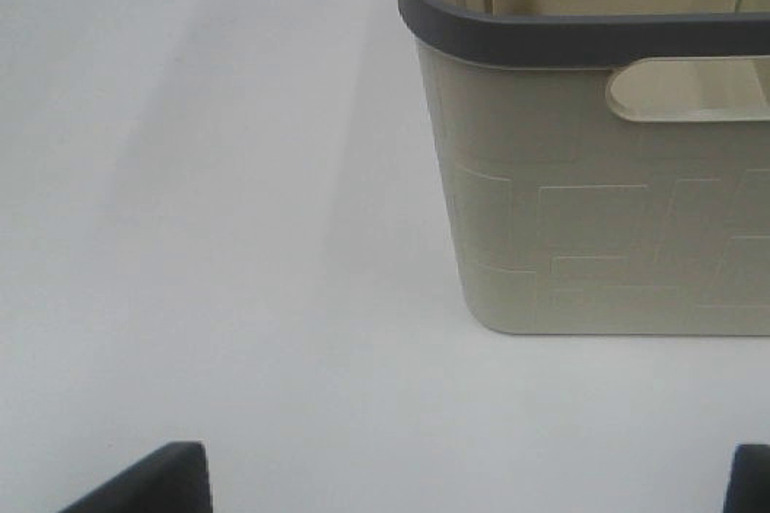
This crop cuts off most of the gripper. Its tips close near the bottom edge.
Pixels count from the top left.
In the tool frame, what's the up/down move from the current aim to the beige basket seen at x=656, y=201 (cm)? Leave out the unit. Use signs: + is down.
-1.5
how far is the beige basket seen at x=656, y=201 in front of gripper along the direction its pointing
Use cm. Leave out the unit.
15.1
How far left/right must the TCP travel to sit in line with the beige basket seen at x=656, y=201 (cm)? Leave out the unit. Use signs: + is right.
+7.0
